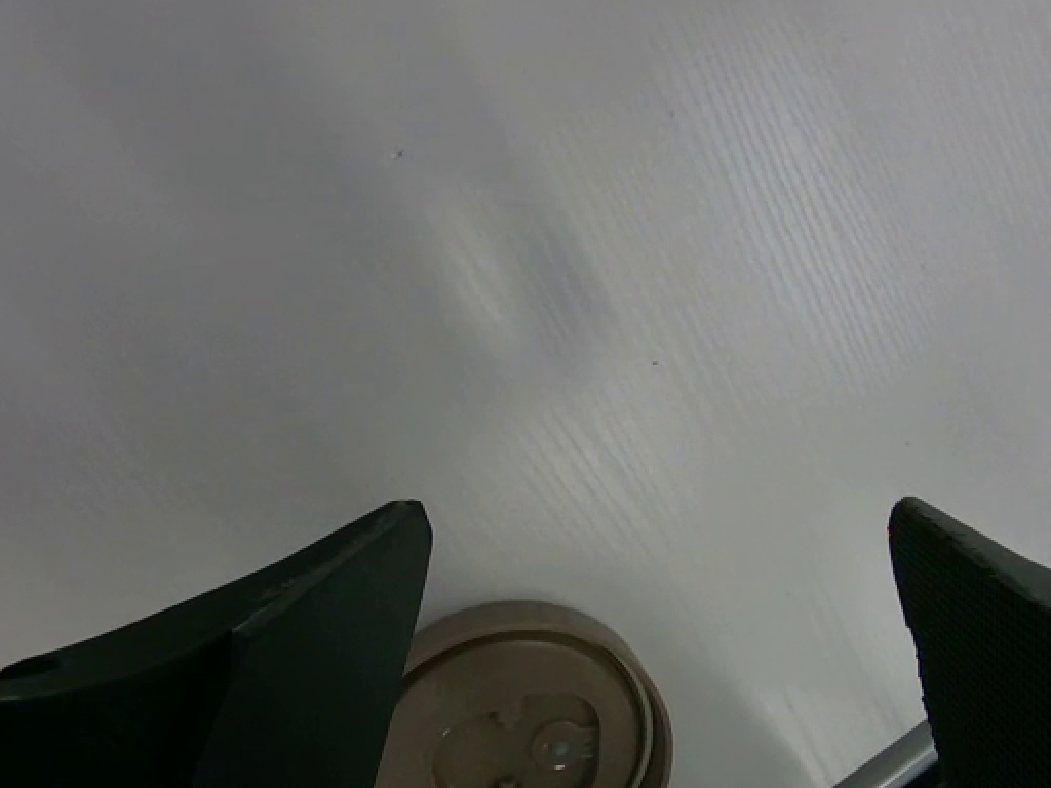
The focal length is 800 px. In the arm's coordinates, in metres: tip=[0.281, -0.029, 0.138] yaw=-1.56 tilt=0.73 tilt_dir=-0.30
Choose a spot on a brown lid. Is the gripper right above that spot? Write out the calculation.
Brown lid: pixel (528, 750)
Spot straight below the gripper: (557, 407)
Offset right in the image ≈ -0.014 m
Offset up in the image ≈ -0.127 m
Image right, in the arm's axes = (cos(yaw), sin(yaw)) = (cos(-1.56), sin(-1.56)) = (0.011, -1.000)
Image up, in the arm's axes = (-sin(yaw), cos(yaw)) = (1.000, 0.011)
Move = offset right × image right + offset up × image up = -0.014 × (0.011, -1.000) + (-0.127) × (1.000, 0.011) = (-0.127, 0.013) m
New position = tip + move = (0.281, -0.029) + (-0.127, 0.013) = (0.154, -0.016) m
Distance to move = √((-0.127)² + 0.013²) = 0.128 m
Lined up (within 0.02 m)? 0.128 ≥ 0.02, so no
